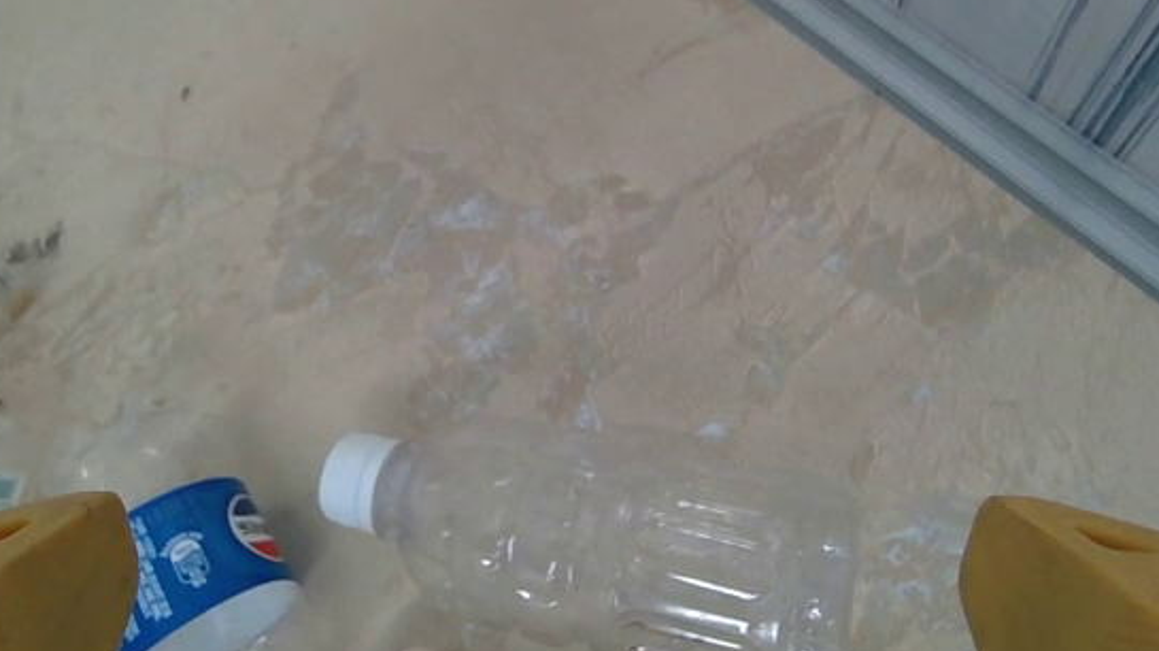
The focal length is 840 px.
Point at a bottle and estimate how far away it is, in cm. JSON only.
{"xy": [700, 573], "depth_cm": 22.1}
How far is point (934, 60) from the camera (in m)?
0.38
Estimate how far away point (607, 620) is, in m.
0.23
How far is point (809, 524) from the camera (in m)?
0.22
